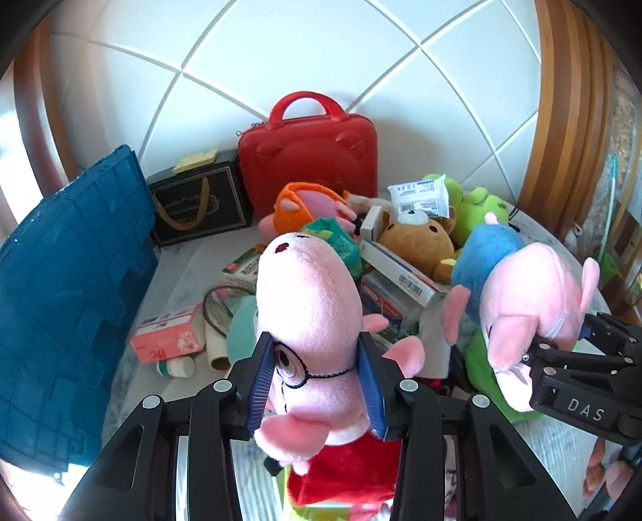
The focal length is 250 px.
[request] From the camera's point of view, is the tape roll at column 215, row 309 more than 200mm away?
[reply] Yes.
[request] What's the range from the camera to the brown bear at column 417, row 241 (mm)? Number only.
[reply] 320
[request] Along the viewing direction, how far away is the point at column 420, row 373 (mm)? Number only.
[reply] 269
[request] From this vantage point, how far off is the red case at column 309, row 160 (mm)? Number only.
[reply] 448
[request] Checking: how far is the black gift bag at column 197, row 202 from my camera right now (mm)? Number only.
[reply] 516
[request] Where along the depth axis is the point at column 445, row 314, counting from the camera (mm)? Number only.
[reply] 195
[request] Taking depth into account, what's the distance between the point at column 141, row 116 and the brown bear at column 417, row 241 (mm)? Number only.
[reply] 730
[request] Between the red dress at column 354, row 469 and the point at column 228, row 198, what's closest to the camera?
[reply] red dress at column 354, row 469
